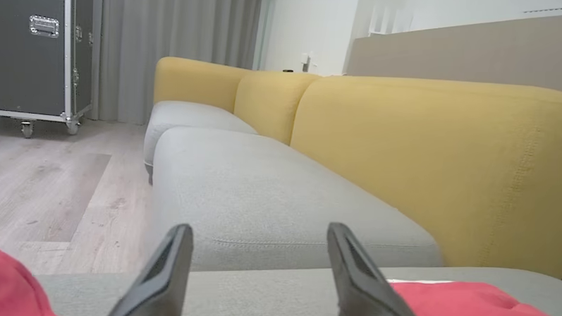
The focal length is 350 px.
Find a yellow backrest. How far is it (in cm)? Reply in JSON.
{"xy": [487, 157], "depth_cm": 69.9}
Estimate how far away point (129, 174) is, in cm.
184.5
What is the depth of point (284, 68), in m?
2.62
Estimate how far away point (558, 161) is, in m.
0.64
